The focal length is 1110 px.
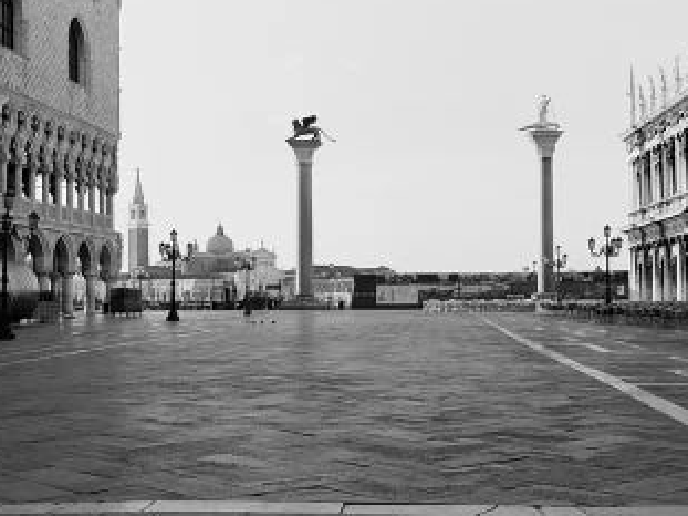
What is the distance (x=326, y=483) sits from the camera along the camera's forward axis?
19.9ft

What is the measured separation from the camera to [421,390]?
11660 mm

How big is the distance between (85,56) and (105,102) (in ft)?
12.3

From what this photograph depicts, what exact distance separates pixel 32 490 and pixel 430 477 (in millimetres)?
2152

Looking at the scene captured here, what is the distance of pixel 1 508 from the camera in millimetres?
5497

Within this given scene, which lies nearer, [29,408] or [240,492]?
[240,492]

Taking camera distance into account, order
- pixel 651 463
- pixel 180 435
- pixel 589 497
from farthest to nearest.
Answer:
pixel 180 435
pixel 651 463
pixel 589 497

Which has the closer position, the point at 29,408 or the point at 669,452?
the point at 669,452

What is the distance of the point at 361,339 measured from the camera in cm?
2545

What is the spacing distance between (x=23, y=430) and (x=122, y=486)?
2.76 metres

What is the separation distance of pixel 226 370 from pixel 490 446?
8134 mm

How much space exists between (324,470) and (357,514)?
52.0 inches

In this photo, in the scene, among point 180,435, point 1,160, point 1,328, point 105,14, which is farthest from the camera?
point 105,14

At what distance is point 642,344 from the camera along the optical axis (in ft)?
72.3

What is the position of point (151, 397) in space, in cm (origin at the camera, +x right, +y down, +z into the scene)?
(-192, 140, 1123)

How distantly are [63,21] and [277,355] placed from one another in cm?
3840

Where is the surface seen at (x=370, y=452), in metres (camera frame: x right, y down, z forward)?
(0.18, 1.26, 7.16)

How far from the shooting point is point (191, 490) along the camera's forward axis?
592cm

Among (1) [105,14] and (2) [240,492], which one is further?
(1) [105,14]

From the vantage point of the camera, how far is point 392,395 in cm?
1117

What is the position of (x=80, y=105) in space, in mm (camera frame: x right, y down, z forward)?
(-13031, -7577, 55848)

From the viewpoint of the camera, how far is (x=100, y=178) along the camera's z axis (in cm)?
5891

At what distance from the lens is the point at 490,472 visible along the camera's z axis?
6.34 metres
